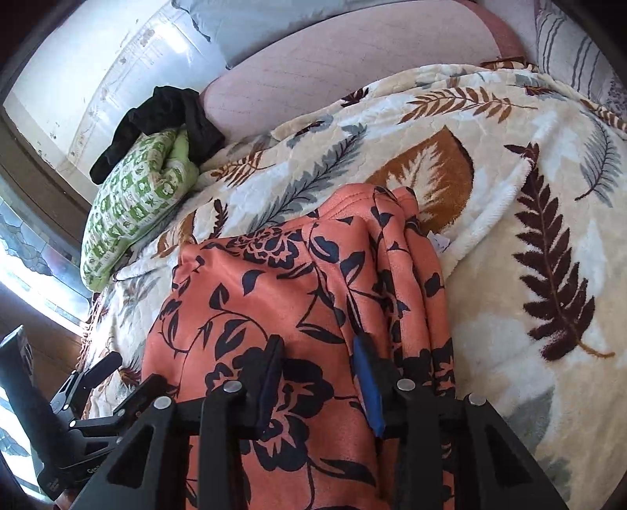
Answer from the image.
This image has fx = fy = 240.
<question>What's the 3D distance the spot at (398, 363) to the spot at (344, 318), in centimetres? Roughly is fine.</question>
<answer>About 3 cm</answer>
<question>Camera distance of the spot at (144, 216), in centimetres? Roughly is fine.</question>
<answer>About 40 cm</answer>
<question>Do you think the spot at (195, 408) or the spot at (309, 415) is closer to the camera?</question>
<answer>The spot at (195, 408)</answer>
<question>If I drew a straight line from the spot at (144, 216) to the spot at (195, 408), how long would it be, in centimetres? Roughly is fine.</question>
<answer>About 50 cm</answer>
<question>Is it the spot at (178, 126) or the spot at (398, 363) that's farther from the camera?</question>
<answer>The spot at (178, 126)</answer>
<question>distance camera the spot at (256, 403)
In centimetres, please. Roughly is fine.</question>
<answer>About 7 cm</answer>
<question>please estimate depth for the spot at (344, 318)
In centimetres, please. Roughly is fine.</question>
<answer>About 12 cm</answer>
